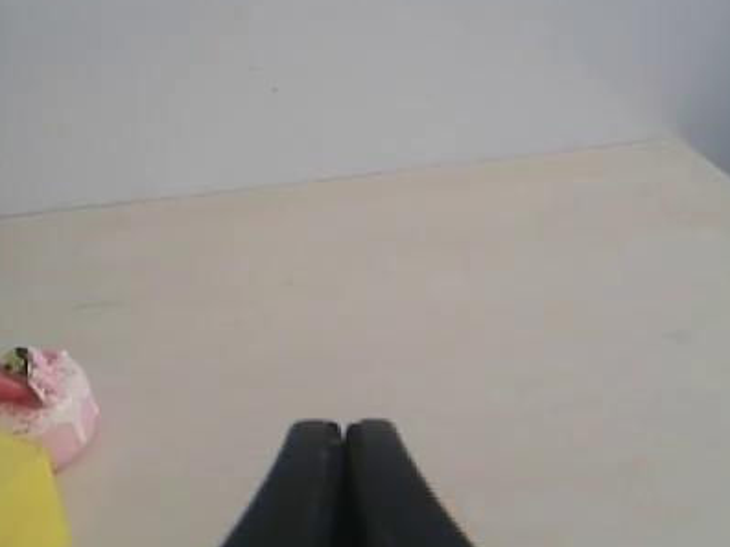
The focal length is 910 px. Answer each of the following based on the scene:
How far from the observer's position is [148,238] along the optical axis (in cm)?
64.0

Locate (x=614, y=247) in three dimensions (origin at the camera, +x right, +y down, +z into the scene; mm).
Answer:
(166, -18, 613)

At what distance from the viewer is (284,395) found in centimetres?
49.2

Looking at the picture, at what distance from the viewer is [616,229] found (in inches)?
24.98

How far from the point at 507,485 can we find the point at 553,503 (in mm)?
22

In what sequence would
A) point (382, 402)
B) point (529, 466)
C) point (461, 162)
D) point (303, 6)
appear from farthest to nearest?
point (461, 162) → point (303, 6) → point (382, 402) → point (529, 466)

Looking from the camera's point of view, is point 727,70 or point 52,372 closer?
point 52,372

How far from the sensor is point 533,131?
723 mm

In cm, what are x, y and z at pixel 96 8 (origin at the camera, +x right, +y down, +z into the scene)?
(-18.0, -17.8, 60.0)

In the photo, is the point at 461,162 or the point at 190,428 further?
the point at 461,162

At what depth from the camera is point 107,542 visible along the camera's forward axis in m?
0.409

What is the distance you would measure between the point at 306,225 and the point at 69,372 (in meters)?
0.240

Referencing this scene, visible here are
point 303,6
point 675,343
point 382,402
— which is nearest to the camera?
point 382,402

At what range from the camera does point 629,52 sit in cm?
70.0

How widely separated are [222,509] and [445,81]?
15.09 inches

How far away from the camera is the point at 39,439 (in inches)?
16.72

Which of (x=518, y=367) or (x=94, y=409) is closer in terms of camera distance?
(x=94, y=409)

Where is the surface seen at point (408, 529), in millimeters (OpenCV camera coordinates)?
(4, 25, 89)

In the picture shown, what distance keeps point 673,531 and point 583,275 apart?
0.207 metres

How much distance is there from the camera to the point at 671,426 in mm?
467

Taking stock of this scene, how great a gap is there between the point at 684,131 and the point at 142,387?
0.493 m

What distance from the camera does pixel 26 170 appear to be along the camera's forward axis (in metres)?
0.656

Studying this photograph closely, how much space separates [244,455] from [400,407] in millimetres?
86
